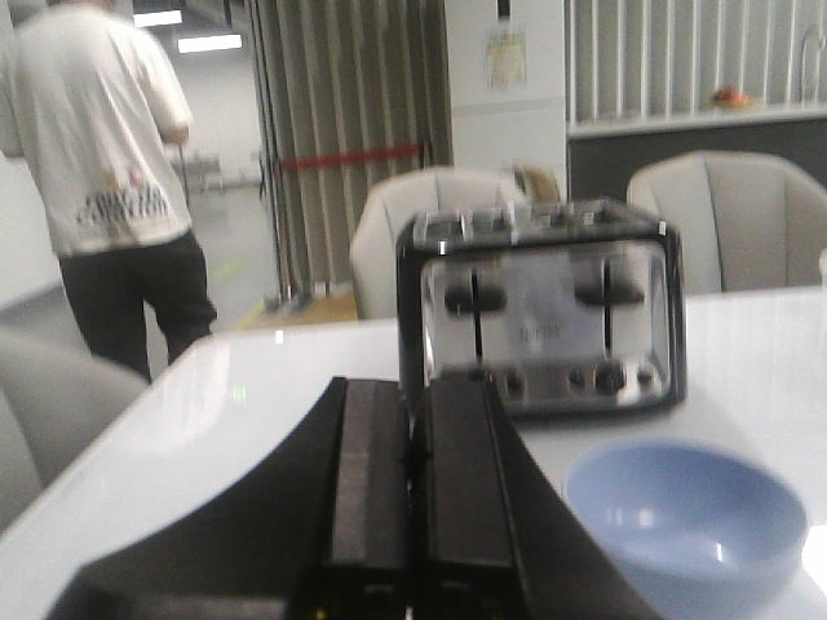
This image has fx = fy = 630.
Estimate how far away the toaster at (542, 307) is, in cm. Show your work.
Physical size ≈ 24.8 cm
Opposite edges: (399, 315), (681, 301)
Size in pixels = √((681 - 399)² + (315 - 301)²) = 282 px
Distance from the camera = focal length × physical size / size in pixels = 630 × 24.8 / 282 = 55.4 cm
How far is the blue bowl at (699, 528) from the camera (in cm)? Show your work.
Physical size ≈ 13.0 cm
Opposite edges: (618, 445), (771, 597)
Size in pixels = √((771 - 618)² + (597 - 445)²) = 216 px
Distance from the camera = focal length × physical size / size in pixels = 630 × 13.0 / 216 = 37.9 cm
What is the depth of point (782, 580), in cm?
32.4
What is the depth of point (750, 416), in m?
0.579
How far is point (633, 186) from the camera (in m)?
1.353
